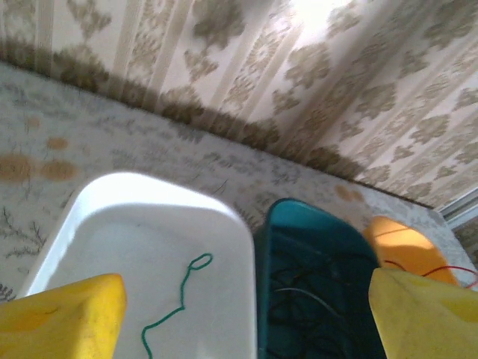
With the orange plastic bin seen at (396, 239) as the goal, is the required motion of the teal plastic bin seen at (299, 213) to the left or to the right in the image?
right
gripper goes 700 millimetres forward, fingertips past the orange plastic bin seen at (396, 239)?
yes
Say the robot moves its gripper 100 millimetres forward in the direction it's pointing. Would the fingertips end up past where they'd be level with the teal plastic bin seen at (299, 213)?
no
